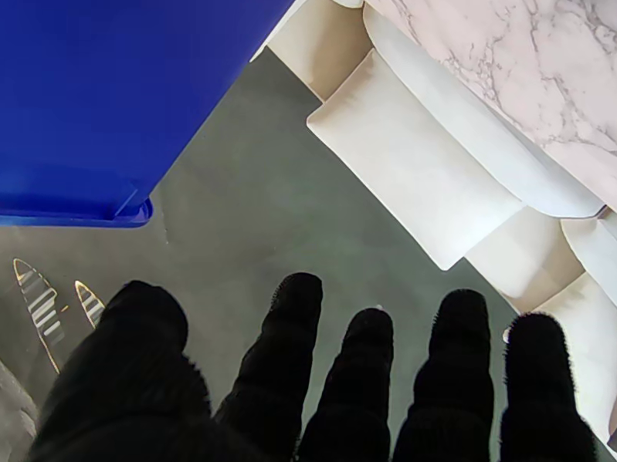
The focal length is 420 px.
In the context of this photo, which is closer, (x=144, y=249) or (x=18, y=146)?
(x=18, y=146)

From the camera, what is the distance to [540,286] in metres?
0.577

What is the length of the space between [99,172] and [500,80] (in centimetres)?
32.0

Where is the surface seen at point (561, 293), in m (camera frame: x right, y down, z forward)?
(0.354, 0.087, 0.570)

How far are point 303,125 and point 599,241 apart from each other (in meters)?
0.446

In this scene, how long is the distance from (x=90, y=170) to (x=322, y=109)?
0.479m

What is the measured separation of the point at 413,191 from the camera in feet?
1.986

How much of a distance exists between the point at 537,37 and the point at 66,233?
2.376 feet

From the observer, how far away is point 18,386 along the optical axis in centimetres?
68.9

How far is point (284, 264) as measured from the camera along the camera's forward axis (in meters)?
0.644

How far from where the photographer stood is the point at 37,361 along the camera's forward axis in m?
0.694

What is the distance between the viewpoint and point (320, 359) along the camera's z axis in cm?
62.0

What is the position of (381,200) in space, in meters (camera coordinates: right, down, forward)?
(0.108, -0.044, 0.616)

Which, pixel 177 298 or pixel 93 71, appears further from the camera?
pixel 177 298

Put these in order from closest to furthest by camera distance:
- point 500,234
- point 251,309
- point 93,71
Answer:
point 93,71
point 500,234
point 251,309

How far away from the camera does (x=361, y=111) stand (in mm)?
611

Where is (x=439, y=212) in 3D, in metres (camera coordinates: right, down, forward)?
(0.190, -0.026, 0.599)

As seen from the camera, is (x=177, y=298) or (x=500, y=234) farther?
(x=177, y=298)

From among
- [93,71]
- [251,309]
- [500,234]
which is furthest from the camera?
[251,309]

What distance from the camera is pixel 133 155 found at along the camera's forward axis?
195 mm

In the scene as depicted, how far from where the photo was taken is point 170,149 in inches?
8.36

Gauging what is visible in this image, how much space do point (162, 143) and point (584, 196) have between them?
54.7 centimetres

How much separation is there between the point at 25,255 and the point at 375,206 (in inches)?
23.31
